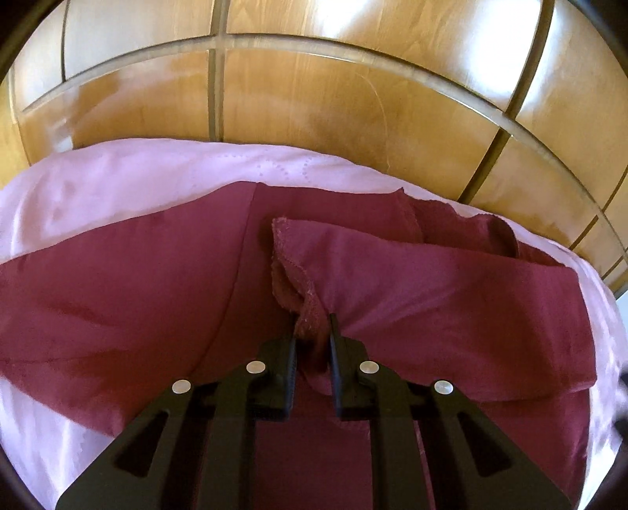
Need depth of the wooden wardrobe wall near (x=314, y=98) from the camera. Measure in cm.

about 24.3 centimeters

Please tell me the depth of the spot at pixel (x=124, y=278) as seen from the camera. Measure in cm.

about 11.7 centimeters

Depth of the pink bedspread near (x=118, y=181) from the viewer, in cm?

about 17.3 centimeters

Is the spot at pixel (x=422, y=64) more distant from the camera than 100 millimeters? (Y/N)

Y

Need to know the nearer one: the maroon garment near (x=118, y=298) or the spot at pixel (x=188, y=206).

the maroon garment near (x=118, y=298)

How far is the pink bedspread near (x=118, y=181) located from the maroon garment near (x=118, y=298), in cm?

about 14.5 centimeters

